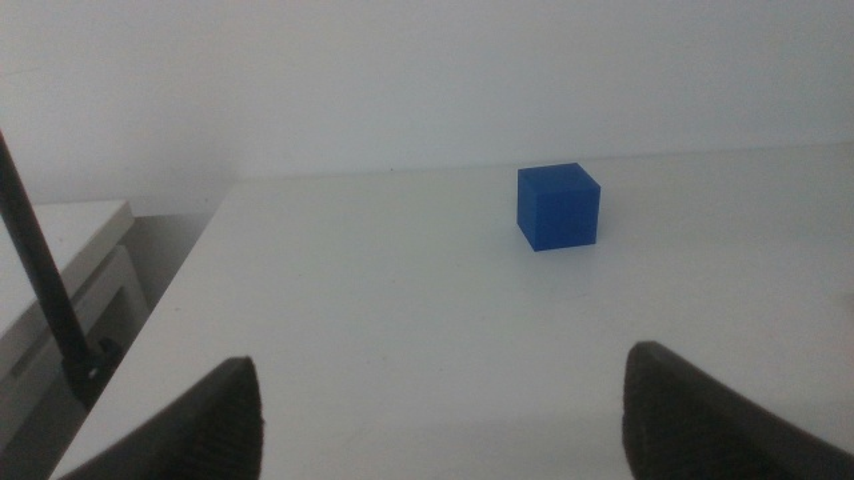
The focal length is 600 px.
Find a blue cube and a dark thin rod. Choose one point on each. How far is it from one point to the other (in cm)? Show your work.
Blue cube: pixel (558, 191), depth ≈ 45.9 cm
Dark thin rod: pixel (19, 215), depth ≈ 42.1 cm
Difference across the image ≈ 38.3 cm
Depth difference = 45.9 - 42.1 = 3.8 cm
Total distance = sqrt(difference across the image^2 + depth difference^2) = sqrt(38.3^2 + 3.8^2) = 38.5 cm
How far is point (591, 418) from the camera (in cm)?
32.3
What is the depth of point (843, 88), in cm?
59.3
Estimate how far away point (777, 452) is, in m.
0.08
